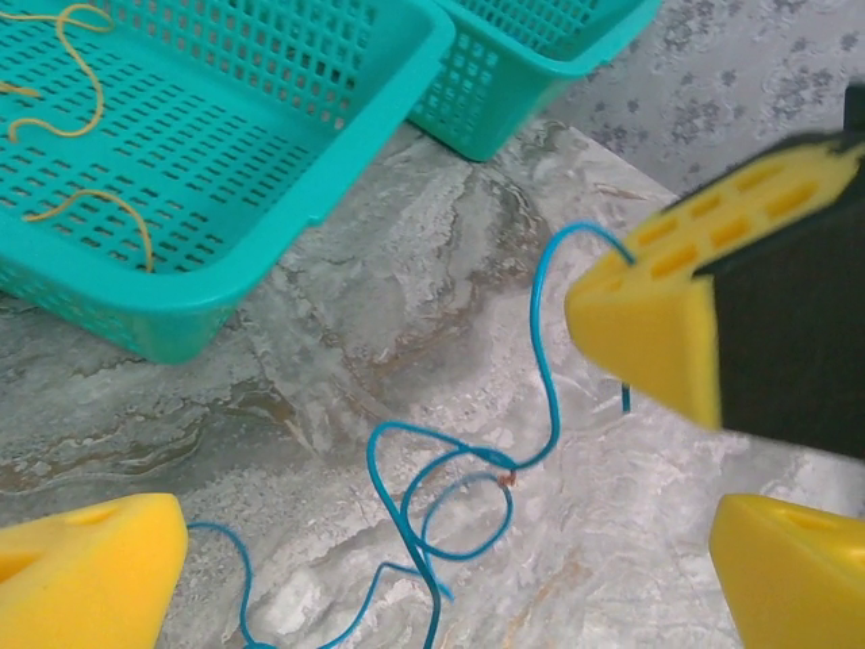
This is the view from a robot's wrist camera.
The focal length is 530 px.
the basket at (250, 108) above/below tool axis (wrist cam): 5cm up
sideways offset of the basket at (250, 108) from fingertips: 13cm to the left
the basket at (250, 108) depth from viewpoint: 35cm
